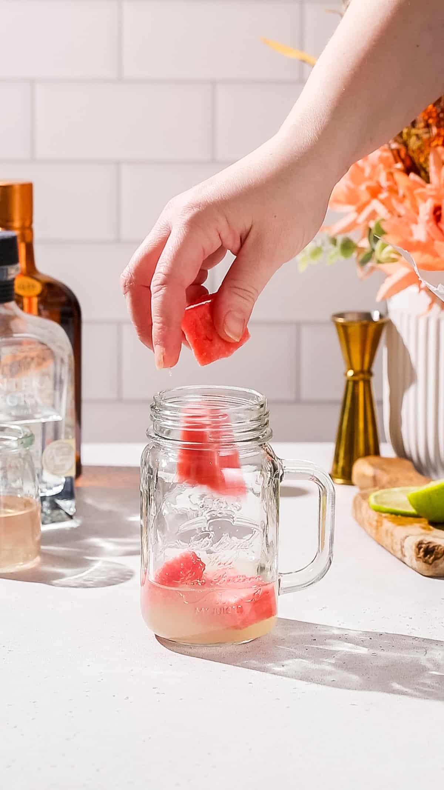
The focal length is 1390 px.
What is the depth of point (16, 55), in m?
1.315
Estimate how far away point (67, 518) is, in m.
0.863
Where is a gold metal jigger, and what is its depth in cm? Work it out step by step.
Position in the image: (356, 390)
Endpoints: (350, 483), (361, 313)
Span in pixels = √((361 − 350)² + (483 − 313)²) = 170 px
Physical span ≈ 11.7 cm
Depth = focal length × physical span / span in pixels = 1390 × 11.7 / 170 = 95.7 cm
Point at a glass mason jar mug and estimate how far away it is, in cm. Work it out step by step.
Position in the image: (218, 517)
Endpoints: (214, 389), (221, 642)
Span in pixels = √((221 − 214)² + (642 − 389)²) = 253 px
Physical span ≈ 12.7 cm
Depth = focal length × physical span / span in pixels = 1390 × 12.7 / 253 = 69.8 cm
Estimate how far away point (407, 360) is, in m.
0.935
